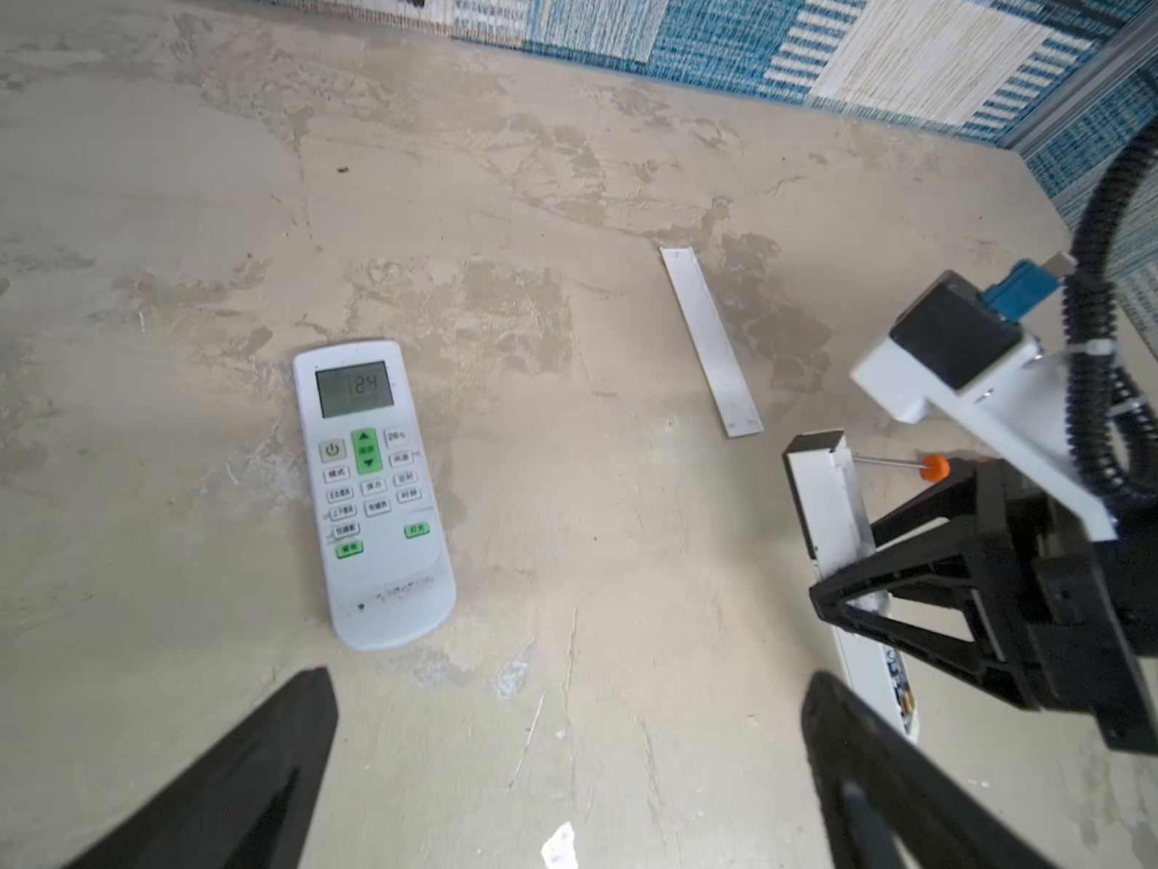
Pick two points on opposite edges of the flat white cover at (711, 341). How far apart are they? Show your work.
Physical size ≈ 15.1 cm
Endpoints: (677, 248), (746, 435)
Size in the image = √((746 − 677)² + (435 − 248)²) = 199 px
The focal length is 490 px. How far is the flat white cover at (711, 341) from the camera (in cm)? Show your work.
Depth = focal length × physical size / size in the image = 490 × 15.1 / 199 = 37.2 cm
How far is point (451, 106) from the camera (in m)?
0.39
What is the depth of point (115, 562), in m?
0.21
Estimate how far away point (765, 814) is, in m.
0.25
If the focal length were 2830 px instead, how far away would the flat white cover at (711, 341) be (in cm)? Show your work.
Depth = focal length × physical size / size in the image = 2830 × 15.1 / 199 = 214.7 cm
